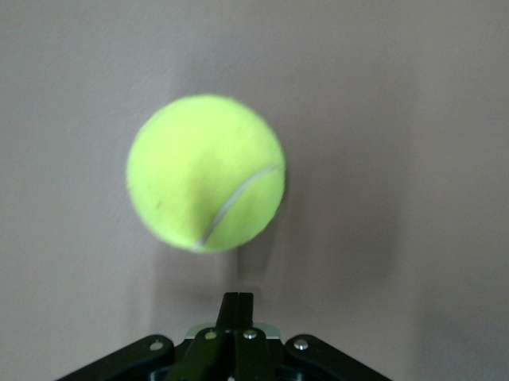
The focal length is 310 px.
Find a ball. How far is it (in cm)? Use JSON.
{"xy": [205, 171], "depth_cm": 12.3}
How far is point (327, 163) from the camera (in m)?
0.168
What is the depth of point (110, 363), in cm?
10.0
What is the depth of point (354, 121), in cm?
16.7
